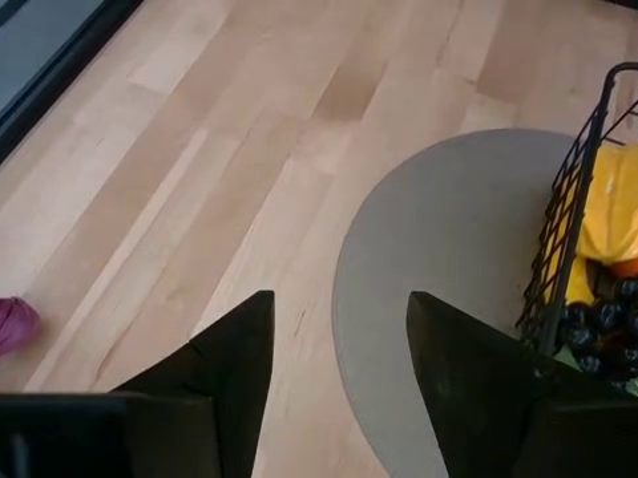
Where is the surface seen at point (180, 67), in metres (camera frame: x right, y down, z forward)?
(-0.147, -0.182, 0.449)

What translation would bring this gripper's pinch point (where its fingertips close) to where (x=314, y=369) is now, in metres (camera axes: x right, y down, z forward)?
(-0.009, 0.083, 0.230)

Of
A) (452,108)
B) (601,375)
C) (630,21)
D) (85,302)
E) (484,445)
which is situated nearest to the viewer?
(484,445)

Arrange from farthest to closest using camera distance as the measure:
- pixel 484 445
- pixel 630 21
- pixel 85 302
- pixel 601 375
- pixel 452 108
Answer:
pixel 630 21 > pixel 452 108 > pixel 85 302 > pixel 601 375 > pixel 484 445

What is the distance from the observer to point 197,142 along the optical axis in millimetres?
411

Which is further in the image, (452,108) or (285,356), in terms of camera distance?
(452,108)

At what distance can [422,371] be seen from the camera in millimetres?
96

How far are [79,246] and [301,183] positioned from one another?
204 millimetres

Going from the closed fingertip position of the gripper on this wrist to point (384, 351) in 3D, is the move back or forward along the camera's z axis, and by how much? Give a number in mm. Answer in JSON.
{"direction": "forward", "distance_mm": 228}

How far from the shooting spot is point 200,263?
36.1 centimetres

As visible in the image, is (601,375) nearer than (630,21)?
Yes

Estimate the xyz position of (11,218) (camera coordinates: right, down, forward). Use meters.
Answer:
(-0.279, -0.019, 0.376)

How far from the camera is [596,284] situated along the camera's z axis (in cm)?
35.1

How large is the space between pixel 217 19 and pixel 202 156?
0.604 ft

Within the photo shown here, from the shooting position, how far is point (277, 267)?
0.362 meters

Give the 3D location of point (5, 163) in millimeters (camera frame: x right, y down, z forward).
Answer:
(-296, -71, 391)

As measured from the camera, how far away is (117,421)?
37 mm

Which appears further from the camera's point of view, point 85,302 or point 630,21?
point 630,21

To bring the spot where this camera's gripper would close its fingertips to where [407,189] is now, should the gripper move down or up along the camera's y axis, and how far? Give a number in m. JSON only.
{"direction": "up", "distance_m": 0.066}

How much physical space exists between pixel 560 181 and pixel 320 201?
0.224m

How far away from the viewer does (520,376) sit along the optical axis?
6.5 cm

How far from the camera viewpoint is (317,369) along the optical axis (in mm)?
340

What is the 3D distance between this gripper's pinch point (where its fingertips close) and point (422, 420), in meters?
0.247

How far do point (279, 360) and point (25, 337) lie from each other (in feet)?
0.617

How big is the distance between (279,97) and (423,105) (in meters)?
0.146

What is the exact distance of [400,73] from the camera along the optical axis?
0.459m

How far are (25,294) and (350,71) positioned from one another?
1.222 ft
